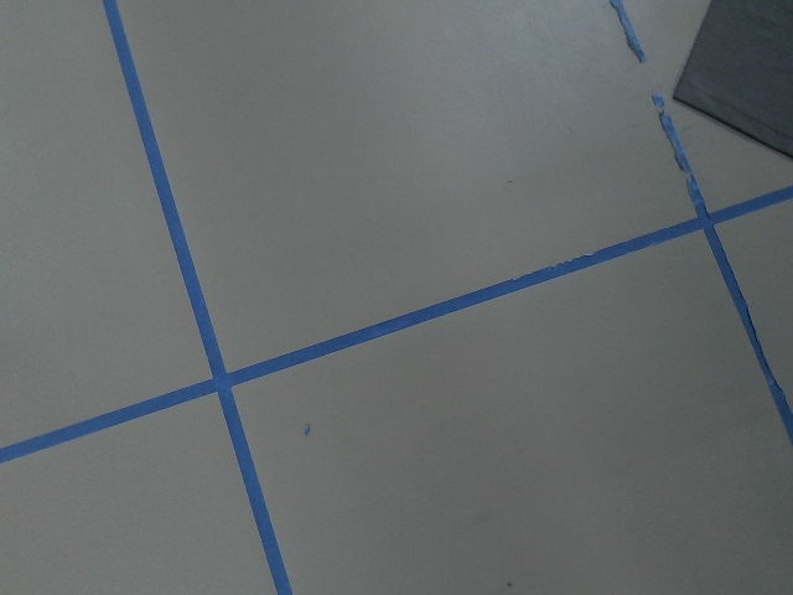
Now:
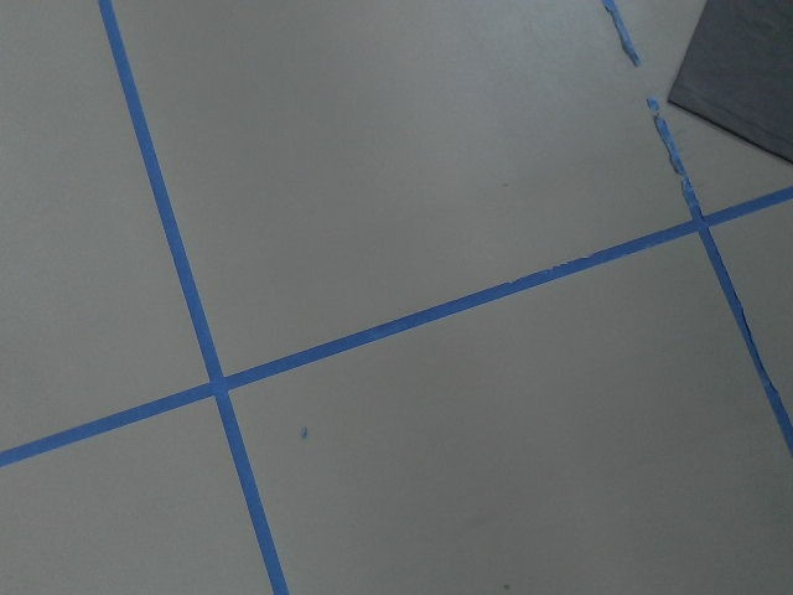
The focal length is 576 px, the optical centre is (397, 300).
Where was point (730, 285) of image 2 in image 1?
[734, 283]
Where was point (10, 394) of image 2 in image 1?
[12, 390]
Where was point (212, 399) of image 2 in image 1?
[215, 396]
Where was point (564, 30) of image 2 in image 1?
[569, 26]
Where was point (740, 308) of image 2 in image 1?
[744, 306]
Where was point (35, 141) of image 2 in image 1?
[37, 136]
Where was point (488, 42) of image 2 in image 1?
[493, 38]
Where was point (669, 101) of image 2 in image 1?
[675, 97]
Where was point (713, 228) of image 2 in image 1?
[718, 226]
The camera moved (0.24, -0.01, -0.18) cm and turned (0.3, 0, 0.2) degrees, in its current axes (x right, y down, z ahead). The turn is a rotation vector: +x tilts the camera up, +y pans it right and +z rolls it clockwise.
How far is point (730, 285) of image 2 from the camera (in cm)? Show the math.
In image 1: (734, 283)
Lens distortion: small
Corrected for the turn = (734, 283) rotated by (-0.3, 0, -0.2) degrees = (734, 285)
Disparity in x = 734 - 730 = 4 px, too small to triangulate
Estimated depth ~ 46.7 cm
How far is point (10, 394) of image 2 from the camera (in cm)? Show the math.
In image 1: (12, 390)
Lens distortion: small
Corrected for the turn = (12, 390) rotated by (-0.3, 0, -0.2) degrees = (12, 394)
Disparity in x = 12 - 10 = 2 px, too small to triangulate
Estimated depth ~ 41.3 cm
